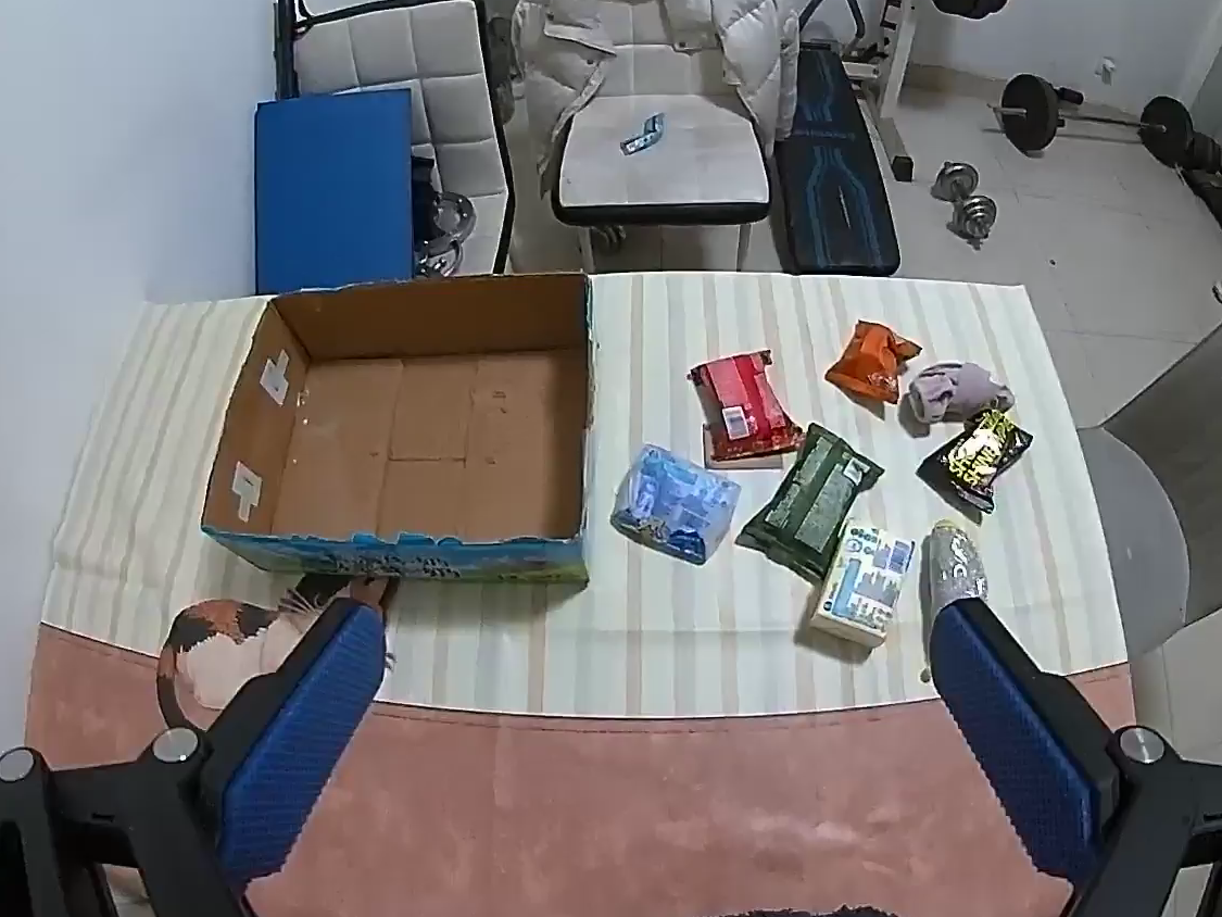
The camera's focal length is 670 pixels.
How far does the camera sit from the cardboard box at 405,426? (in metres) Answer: 0.648
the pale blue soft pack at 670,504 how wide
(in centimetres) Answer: 10.4
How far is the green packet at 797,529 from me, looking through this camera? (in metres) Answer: 0.571
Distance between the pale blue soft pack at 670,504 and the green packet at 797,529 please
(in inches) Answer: 4.5
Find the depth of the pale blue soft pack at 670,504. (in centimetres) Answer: 58.1
